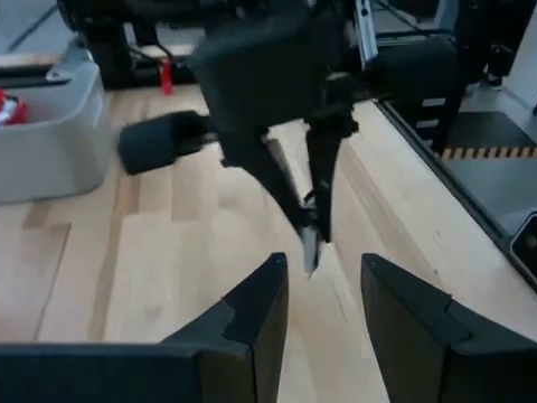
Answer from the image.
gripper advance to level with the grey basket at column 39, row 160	8.4 inches
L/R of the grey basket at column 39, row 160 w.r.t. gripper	left
